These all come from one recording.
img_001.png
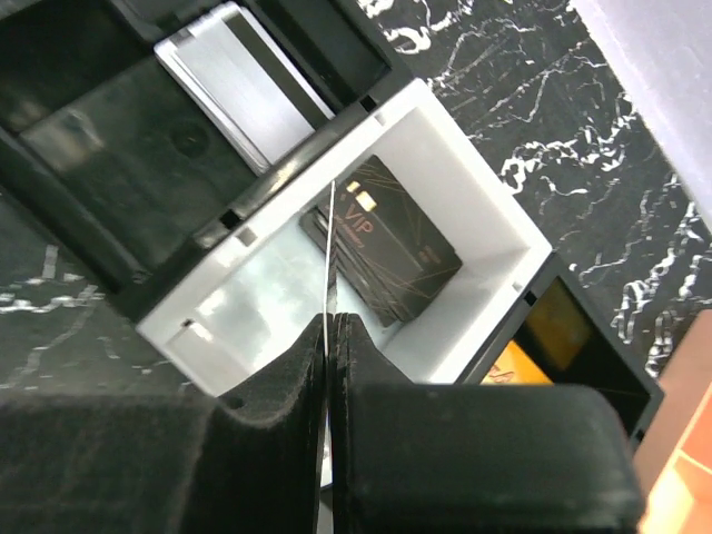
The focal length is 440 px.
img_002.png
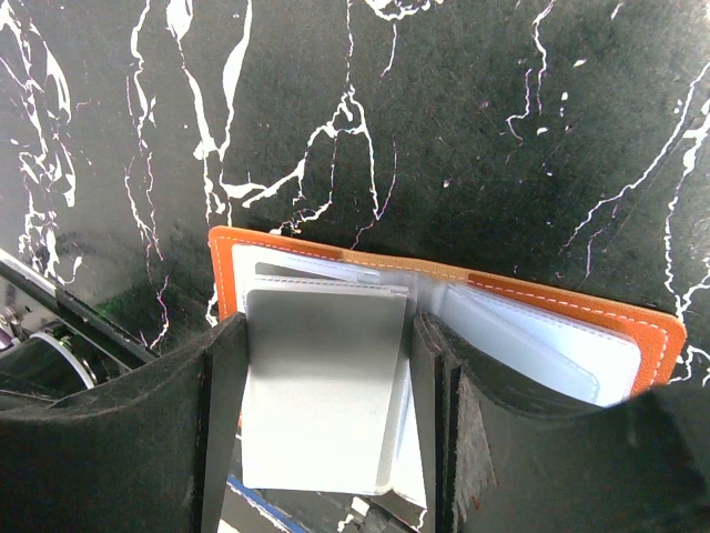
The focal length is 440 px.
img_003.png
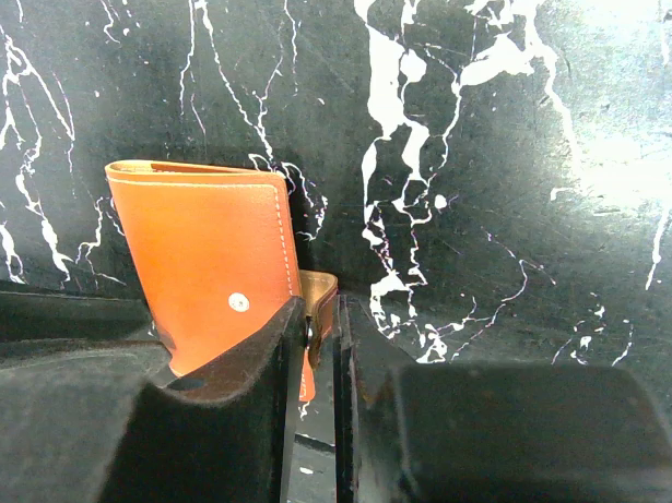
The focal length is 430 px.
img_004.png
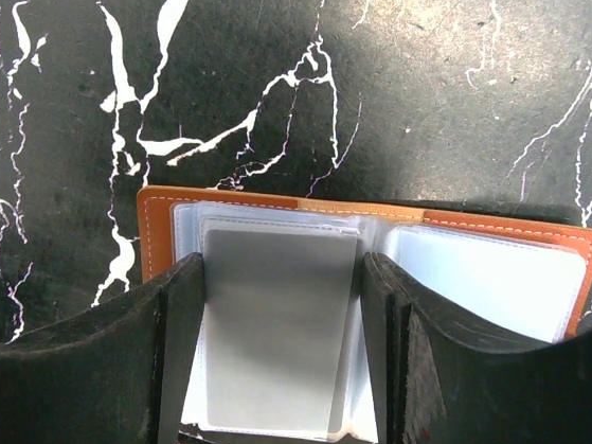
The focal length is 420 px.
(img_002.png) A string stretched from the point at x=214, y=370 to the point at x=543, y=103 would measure 10.2 cm.
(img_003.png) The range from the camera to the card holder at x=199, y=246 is 16.2 cm.
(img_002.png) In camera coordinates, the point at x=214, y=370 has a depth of 9.8 cm.
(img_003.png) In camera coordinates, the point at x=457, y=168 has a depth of 13.6 cm.
